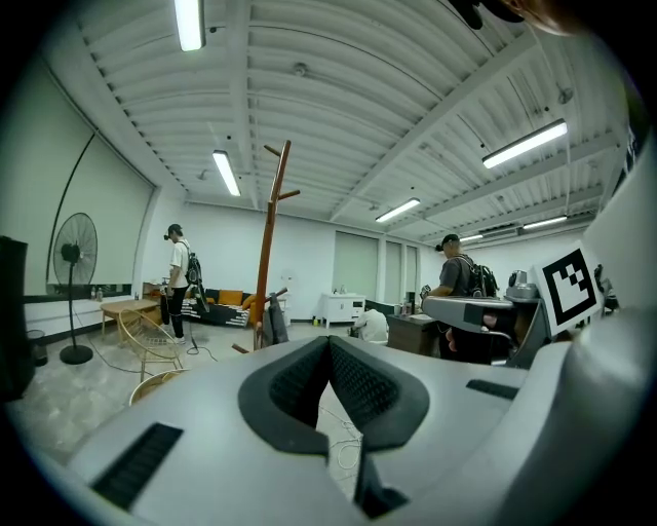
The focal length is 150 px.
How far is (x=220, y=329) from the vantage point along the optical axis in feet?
9.782

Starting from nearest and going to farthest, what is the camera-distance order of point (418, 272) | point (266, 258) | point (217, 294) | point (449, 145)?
point (266, 258) < point (449, 145) < point (217, 294) < point (418, 272)

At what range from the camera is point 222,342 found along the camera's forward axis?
2.396m

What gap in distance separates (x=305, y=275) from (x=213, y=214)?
341.5 centimetres

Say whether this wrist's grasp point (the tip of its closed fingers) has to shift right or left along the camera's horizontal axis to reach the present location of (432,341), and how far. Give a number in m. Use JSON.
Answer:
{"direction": "right", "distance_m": 1.383}

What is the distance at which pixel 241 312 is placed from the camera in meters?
3.315

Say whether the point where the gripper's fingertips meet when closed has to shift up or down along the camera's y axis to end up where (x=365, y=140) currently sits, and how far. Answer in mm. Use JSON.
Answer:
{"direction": "up", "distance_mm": 1968}

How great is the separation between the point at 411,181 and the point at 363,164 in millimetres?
1140

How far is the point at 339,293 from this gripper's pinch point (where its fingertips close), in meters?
4.854

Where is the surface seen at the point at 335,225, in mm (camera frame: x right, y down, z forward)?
(191, -1262, 5164)

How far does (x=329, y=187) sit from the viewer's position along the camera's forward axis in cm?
344.8

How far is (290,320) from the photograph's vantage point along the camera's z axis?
4195 millimetres

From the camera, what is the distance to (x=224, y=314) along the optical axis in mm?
3189

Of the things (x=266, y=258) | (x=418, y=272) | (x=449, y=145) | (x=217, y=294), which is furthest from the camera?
(x=418, y=272)

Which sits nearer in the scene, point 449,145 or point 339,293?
point 449,145

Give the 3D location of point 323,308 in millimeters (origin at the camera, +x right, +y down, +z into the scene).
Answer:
(-169, 1383, 4548)

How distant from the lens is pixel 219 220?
3979mm

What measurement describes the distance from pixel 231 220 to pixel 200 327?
303.5 centimetres

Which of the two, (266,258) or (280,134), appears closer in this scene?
(266,258)

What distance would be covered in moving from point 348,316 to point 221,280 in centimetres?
385.0

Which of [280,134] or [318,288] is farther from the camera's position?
[318,288]

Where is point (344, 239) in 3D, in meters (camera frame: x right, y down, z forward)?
(0.511, -0.786, 5.275)

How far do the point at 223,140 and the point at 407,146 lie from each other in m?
2.939

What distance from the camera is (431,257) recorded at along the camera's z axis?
19.998ft

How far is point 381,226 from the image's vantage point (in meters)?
5.552

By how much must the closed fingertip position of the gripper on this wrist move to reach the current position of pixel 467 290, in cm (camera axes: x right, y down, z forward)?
(161.0, 27.0, 134.5)

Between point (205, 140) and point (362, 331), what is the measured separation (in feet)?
14.932
